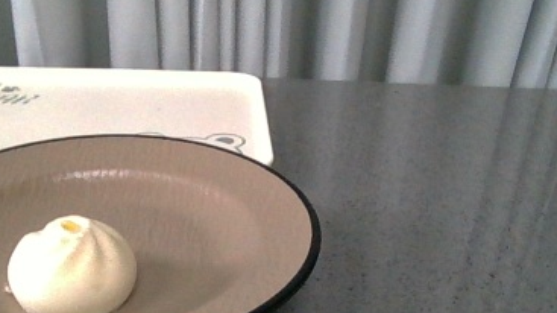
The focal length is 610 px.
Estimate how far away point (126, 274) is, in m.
0.278
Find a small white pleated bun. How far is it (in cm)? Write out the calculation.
Position in the image: (73, 272)
Edge pixels: (17, 299), (128, 243)
Size in the image = sqrt((128 - 17)**2 + (299 - 243)**2) = 124 px
Real size ~ 5.6 cm
Distance = focal length * real size / size in the image = 610 * 5.6 / 124 = 27.5 cm
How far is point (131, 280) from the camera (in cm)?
28.1
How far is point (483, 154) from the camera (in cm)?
53.2
